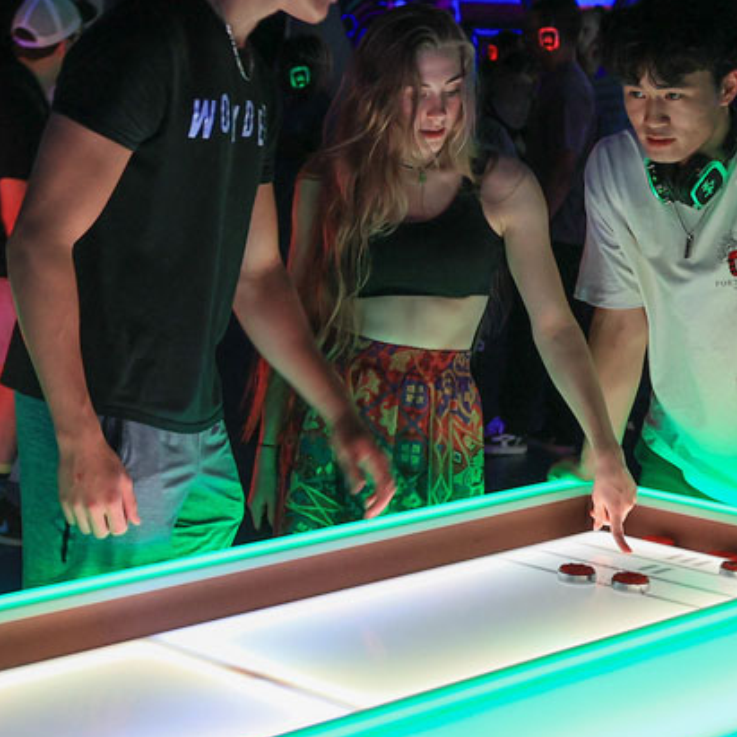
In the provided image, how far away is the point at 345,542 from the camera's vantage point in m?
2.14

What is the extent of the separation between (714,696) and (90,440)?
73 cm

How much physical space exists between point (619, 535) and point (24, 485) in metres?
0.79

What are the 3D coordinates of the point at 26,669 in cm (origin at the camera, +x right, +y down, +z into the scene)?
(-35, 30, 176)

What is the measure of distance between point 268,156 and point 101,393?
1.36ft

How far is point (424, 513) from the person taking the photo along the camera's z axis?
2.25m

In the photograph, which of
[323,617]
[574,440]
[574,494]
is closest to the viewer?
[323,617]

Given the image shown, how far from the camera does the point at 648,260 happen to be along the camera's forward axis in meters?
2.57

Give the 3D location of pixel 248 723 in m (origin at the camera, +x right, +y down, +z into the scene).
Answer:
(-0.11, 0.33, 1.62)

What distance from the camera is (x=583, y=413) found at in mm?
2566

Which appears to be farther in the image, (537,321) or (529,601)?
(537,321)

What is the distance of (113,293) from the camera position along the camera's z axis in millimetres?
2105

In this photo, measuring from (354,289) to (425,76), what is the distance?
1.18ft

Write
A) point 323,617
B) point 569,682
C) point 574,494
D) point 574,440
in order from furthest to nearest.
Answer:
point 574,440 > point 574,494 > point 323,617 > point 569,682

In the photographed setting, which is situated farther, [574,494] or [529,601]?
[574,494]

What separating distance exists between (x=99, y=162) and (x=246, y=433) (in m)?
0.96

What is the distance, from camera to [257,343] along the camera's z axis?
2.51m

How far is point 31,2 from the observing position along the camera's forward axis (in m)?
4.45

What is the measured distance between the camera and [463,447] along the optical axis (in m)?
2.85

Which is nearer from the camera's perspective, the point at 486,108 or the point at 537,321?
the point at 537,321

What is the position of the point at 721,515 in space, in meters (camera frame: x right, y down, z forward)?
(0.48, 0.20, 2.39)

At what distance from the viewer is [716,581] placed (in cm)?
219

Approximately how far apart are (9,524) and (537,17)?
2497 mm
